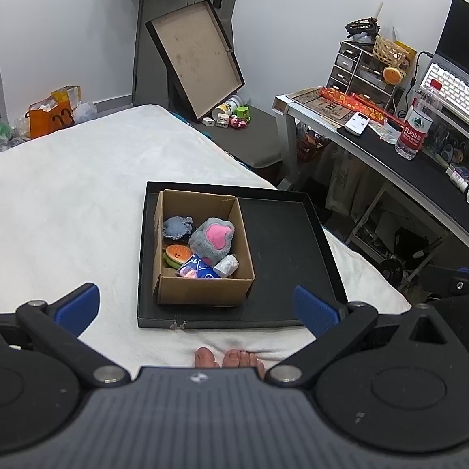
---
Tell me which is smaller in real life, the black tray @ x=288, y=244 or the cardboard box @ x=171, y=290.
cardboard box

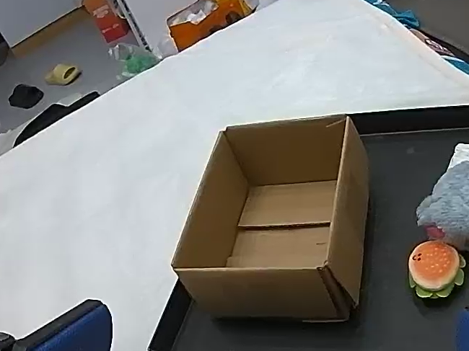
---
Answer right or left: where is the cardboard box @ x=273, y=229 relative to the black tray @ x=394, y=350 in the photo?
left

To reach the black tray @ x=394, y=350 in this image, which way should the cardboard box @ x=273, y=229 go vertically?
down

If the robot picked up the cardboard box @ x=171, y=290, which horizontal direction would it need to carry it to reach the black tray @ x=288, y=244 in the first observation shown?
right

